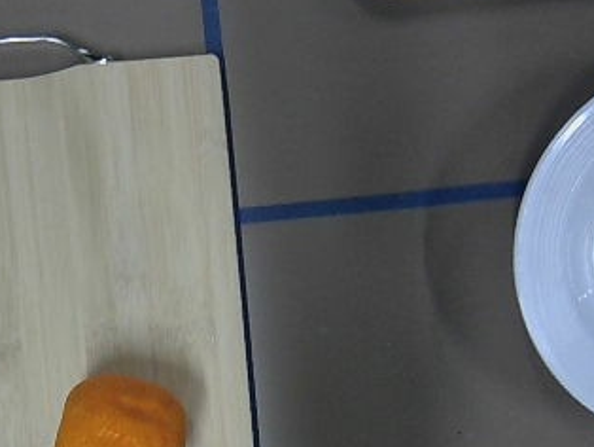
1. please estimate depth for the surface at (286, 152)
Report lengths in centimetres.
52.3 cm
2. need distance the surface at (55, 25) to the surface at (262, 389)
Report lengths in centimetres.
24.6 cm
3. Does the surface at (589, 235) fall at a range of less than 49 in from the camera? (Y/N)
Y
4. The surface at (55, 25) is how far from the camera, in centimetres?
50.7 cm
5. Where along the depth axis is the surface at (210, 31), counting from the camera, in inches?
20.3 in
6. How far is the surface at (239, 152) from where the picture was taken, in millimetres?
521 mm
